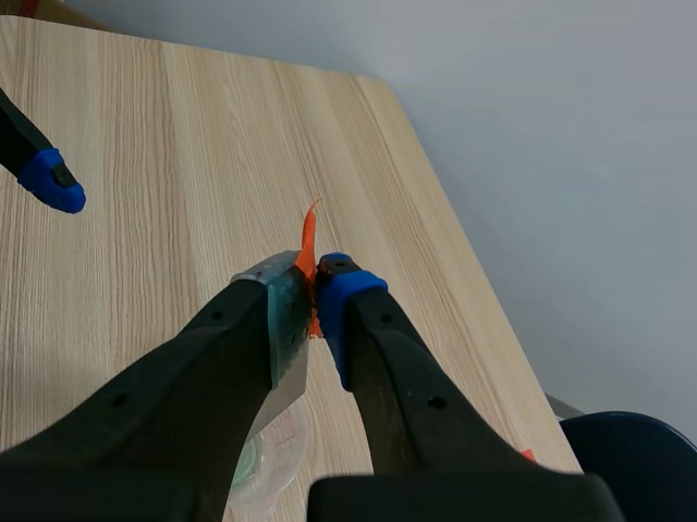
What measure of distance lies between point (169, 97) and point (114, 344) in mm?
341

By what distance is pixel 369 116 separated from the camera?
2.298ft

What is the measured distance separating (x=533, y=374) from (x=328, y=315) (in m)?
0.51

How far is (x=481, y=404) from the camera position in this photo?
494mm

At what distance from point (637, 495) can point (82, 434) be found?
2.007 feet

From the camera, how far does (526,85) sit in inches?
27.58

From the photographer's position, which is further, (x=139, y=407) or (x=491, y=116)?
(x=491, y=116)

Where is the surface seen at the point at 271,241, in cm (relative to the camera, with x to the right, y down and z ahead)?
(-9.8, -1.9, 49.9)

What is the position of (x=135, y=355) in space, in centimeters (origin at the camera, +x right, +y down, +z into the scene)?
(-19.7, 8.7, 37.9)

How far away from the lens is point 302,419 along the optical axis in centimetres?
40.5

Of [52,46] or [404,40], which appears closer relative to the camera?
[52,46]

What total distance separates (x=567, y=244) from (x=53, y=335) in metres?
0.89

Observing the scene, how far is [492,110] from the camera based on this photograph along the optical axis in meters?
0.75

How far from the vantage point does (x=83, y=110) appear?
49.4 centimetres

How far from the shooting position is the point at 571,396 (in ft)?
4.24

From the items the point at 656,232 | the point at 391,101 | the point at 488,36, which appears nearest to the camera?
the point at 488,36

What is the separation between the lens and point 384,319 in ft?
0.31

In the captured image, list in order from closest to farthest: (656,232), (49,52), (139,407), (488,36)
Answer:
(139,407) → (49,52) → (488,36) → (656,232)

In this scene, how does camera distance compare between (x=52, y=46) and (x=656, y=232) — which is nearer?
(x=52, y=46)

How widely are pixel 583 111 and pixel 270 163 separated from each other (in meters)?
0.52

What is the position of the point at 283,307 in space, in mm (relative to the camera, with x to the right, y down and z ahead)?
(-19, 13, 111)

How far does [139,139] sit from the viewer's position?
504mm

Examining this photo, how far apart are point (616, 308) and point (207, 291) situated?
3.067 feet
